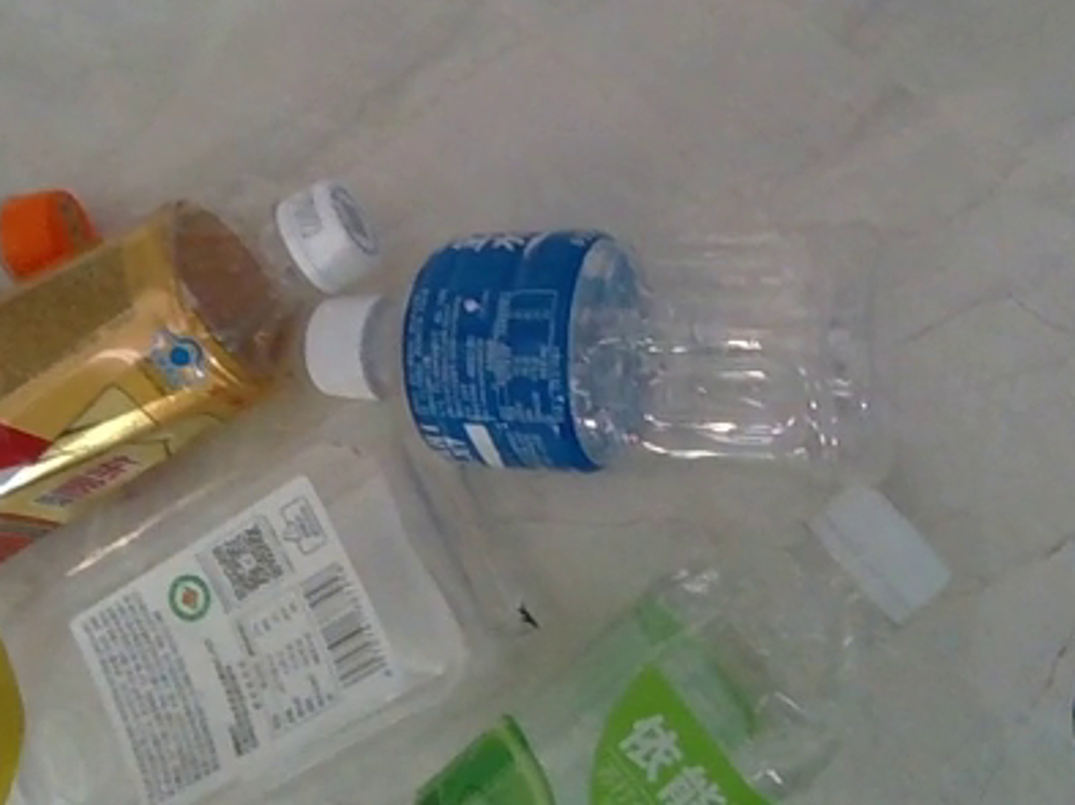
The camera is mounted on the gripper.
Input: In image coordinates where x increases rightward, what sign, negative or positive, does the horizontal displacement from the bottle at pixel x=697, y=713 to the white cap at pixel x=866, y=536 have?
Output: positive
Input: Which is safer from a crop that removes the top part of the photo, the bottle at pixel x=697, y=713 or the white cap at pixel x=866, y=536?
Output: the bottle
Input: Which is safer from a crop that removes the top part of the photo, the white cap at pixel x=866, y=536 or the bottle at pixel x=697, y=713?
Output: the bottle
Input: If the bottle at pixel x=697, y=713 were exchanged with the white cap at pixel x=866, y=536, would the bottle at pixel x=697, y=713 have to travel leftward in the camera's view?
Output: no
